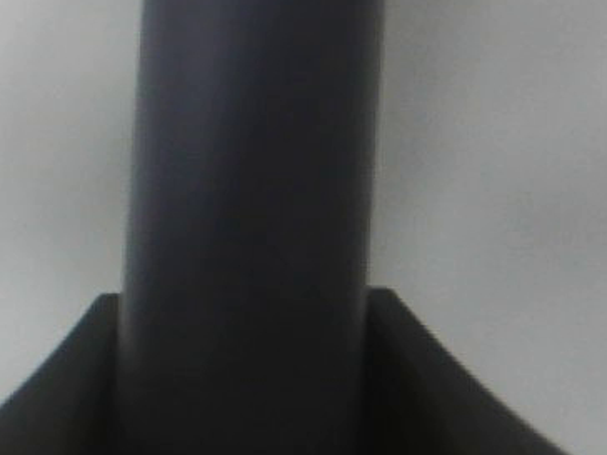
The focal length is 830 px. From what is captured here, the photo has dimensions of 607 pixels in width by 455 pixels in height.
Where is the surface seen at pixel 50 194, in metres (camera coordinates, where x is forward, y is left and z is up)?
(0.190, 0.059, 0.008)

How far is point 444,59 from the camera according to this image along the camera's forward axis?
20.3 centimetres

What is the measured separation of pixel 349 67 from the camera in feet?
0.292

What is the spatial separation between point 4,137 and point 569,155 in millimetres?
141

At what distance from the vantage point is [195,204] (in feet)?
0.286

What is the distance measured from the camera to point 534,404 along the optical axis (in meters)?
0.247

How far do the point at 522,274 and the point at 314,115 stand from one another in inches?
6.13

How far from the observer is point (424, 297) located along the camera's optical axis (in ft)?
0.740

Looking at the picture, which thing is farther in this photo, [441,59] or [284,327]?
[441,59]

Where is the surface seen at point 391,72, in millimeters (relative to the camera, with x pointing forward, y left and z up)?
(201, -21, 37)

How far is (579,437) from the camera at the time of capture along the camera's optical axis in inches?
10.03

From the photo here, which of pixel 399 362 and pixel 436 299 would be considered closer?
pixel 399 362

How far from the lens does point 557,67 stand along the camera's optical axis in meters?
0.211

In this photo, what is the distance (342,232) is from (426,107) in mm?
122

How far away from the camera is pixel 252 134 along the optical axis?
0.086 m

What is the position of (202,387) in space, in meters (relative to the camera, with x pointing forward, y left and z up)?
(0.089, 0.011, -0.017)

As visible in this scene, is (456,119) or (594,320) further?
(594,320)

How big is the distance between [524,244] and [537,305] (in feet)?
0.062

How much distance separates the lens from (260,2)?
0.278ft

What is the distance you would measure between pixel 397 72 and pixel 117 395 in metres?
0.125

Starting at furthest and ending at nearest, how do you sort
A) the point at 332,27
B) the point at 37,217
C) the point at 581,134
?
the point at 581,134
the point at 37,217
the point at 332,27

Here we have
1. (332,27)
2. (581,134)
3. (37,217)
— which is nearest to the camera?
(332,27)
